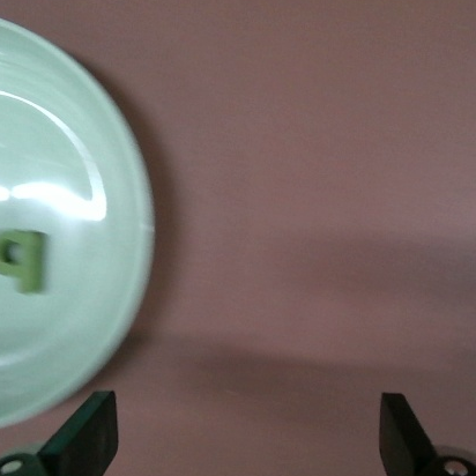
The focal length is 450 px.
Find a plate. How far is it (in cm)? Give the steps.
Position in the image: (30, 221)
Endpoints: (28, 31), (28, 416)
Apparent size = 416 - 31 = 385 px
Real size: about 18.0 cm
Distance from the camera = focal length * real size / apparent size = 450 * 18.0 / 385 = 21.0 cm
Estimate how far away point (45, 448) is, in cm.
11.6
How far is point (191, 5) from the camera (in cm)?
22.9
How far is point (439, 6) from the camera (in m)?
0.230
